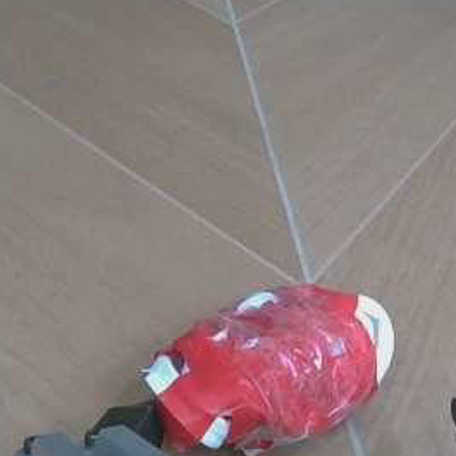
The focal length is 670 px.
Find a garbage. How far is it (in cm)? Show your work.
Position in the image: (274, 363)
Opposite edges: (245, 299), (304, 440)
Apparent size = sqrt((304 - 245)**2 + (440 - 299)**2) = 153 px
Physical size ~ 4.7 cm
Distance from the camera = focal length * physical size / apparent size = 670 * 4.7 / 153 = 20.6 cm
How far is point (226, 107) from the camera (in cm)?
34.4
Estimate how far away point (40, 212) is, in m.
0.270
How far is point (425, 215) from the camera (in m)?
0.326
